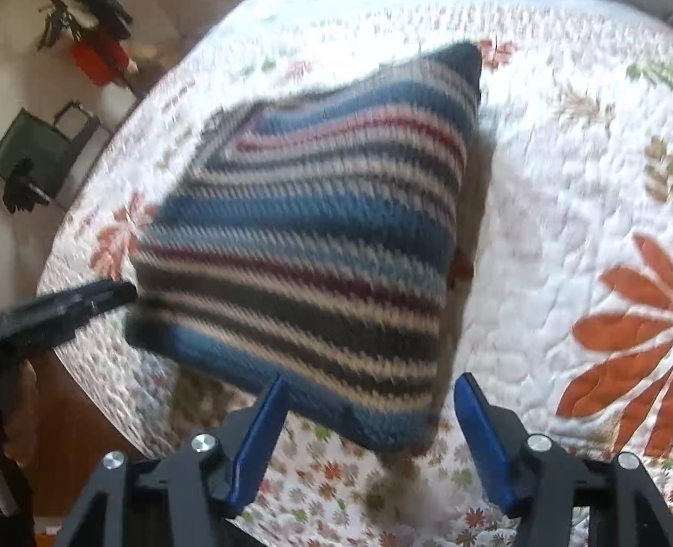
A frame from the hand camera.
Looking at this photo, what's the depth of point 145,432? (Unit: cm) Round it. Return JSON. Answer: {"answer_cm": 28}
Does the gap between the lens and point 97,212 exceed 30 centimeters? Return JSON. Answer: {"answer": true}
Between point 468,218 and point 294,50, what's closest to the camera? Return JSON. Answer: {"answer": "point 468,218"}
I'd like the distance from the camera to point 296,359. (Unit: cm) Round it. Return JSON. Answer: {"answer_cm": 17}
